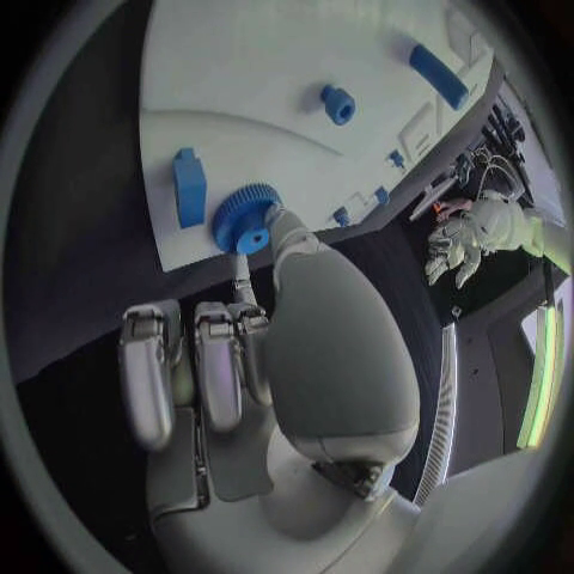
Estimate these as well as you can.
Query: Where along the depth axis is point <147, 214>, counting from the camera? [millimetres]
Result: Roughly 79 millimetres.
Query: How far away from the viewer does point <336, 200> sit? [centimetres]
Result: Roughly 19.8 centimetres.
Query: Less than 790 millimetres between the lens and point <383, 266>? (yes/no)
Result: No.
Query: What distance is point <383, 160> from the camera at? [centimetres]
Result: Roughly 16.1 centimetres.
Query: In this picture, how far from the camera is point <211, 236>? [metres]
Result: Roughly 0.130 metres.
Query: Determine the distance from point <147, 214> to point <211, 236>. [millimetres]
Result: Roughly 57 millimetres.
